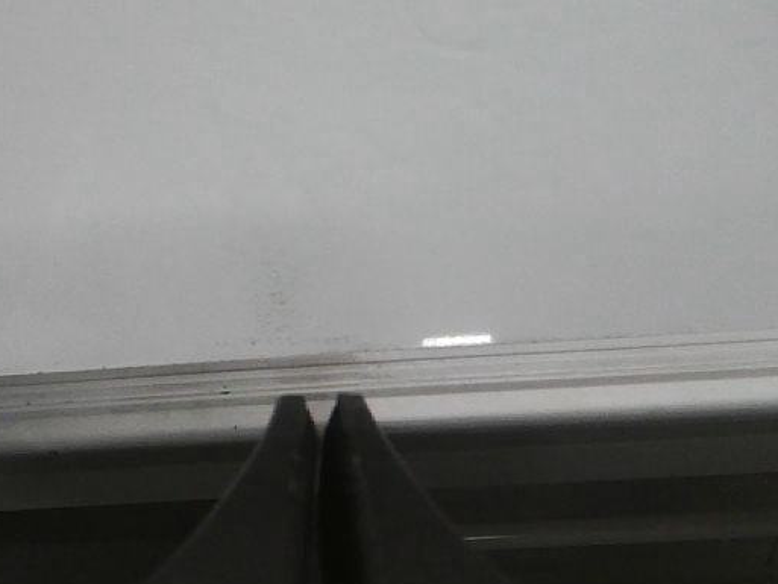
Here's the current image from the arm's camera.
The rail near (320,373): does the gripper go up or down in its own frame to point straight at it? down
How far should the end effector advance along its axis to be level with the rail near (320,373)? 67 mm
